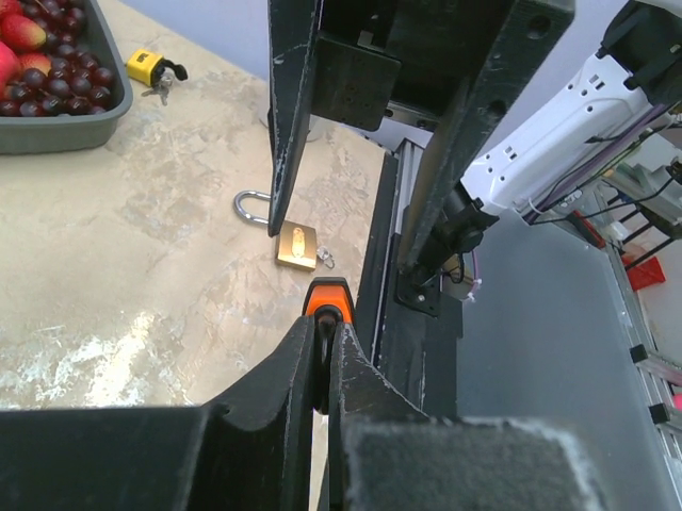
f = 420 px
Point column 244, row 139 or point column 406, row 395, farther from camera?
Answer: point column 244, row 139
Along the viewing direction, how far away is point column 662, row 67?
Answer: 38.0 centimetres
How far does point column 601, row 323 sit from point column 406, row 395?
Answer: 49.6 centimetres
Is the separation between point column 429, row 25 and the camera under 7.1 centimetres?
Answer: no
